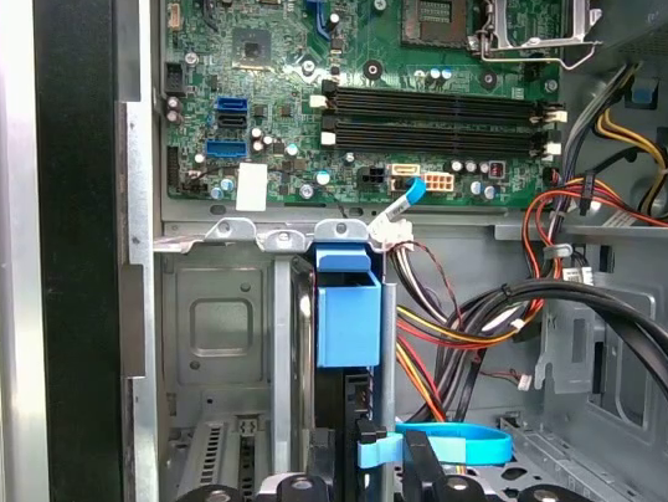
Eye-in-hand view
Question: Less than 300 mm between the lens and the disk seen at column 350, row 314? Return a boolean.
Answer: True

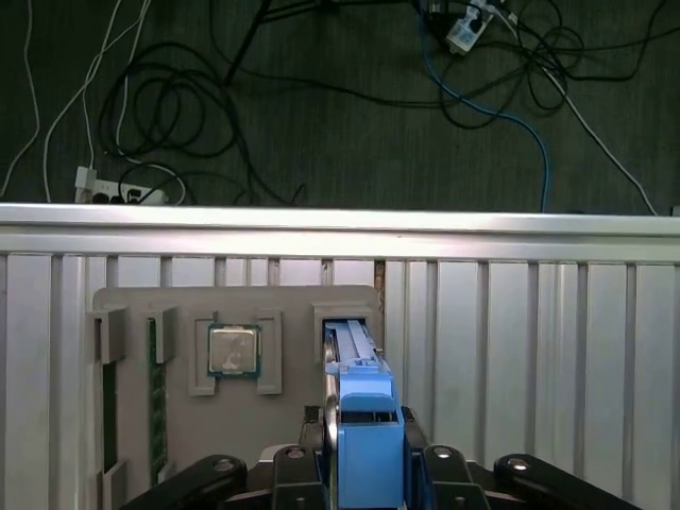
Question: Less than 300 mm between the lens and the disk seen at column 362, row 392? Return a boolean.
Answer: True

